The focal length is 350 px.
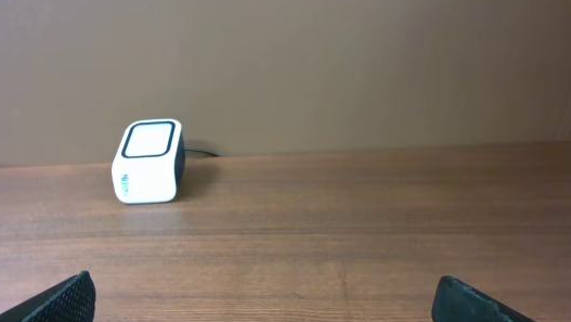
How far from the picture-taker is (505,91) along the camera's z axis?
2.032 feet

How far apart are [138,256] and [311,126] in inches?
14.28

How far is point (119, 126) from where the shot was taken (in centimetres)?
61.4

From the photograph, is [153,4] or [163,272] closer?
[163,272]

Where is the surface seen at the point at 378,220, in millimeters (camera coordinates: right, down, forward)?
(116, 75, 447)

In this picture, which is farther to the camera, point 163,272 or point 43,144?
point 43,144

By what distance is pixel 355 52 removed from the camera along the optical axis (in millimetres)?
579

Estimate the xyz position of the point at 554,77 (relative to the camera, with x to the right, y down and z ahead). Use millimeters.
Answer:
(449, -140, 613)

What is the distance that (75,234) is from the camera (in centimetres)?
43.6

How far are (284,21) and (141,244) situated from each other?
1.275 feet

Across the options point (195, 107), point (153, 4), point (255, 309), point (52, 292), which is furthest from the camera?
point (195, 107)

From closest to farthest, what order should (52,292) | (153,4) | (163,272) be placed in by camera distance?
(52,292), (163,272), (153,4)

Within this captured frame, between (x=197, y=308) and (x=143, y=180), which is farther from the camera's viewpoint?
(x=143, y=180)

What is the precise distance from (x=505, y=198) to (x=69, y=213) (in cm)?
60.5

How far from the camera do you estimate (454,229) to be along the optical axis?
0.429 meters

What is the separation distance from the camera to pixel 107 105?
0.596 metres

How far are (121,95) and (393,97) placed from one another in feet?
1.536

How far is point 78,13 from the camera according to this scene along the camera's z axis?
53.1cm

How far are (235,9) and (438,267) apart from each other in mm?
451

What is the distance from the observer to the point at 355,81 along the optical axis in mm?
600

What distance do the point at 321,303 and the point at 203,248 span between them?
0.153 meters

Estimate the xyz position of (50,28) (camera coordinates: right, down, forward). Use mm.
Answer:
(-377, -212, 538)

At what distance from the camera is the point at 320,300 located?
13.04 inches
